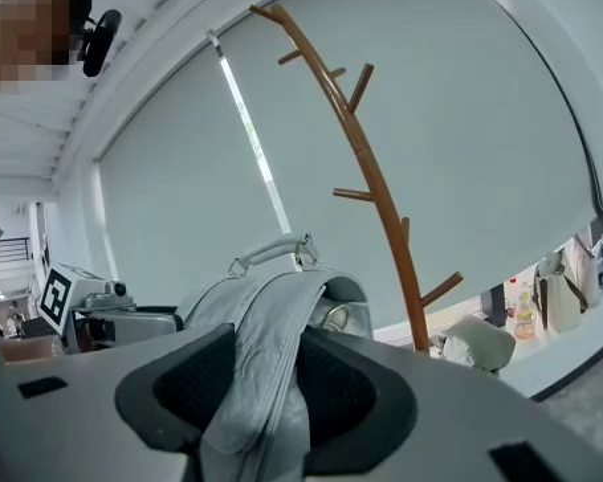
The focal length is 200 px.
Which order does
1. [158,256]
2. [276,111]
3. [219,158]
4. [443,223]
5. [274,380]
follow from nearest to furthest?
1. [274,380]
2. [443,223]
3. [276,111]
4. [219,158]
5. [158,256]

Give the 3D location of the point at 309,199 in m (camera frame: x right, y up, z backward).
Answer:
(0.036, 0.178, -0.852)

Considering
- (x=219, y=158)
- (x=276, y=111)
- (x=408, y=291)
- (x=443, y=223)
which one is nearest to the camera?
(x=408, y=291)

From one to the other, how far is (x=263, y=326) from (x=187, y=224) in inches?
44.38

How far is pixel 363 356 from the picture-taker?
73mm

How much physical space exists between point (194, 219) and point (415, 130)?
1.159m

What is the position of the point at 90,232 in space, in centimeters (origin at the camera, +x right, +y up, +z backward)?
(-184.6, 4.7, -119.0)

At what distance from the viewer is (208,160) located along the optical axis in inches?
37.33

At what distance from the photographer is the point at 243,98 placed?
86.0cm

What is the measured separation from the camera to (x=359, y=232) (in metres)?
0.820

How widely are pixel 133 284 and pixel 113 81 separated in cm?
162.8

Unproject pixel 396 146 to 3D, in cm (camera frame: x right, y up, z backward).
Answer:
(39.4, 37.1, -74.1)

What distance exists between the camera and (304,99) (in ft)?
2.616

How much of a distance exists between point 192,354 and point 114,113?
6.575 feet

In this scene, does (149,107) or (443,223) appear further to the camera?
(149,107)

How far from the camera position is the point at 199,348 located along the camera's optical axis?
0.238ft

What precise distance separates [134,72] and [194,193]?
3.621ft

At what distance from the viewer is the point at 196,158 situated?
0.965 meters

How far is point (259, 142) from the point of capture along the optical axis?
0.872 metres

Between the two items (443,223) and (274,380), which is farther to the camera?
(443,223)

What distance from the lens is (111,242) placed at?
4.214 ft

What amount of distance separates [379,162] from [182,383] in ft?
2.875
